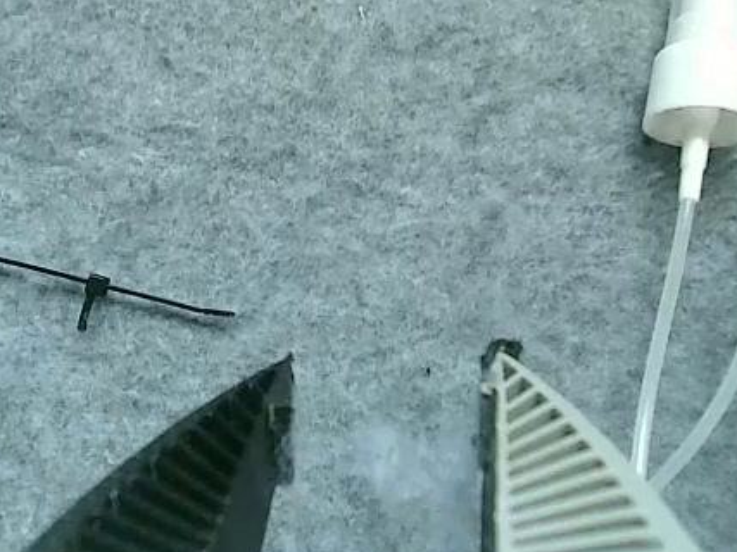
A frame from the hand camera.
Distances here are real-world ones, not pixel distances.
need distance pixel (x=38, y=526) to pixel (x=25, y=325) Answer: 4.9 centimeters
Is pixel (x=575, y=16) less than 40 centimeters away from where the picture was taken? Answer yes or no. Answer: Yes
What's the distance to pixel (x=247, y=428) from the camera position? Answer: 12.0 centimeters
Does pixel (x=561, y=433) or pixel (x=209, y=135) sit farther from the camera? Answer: Pixel (x=209, y=135)
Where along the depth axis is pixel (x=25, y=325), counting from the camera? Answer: 18.8 centimeters
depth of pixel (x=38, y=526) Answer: 18.2 centimeters
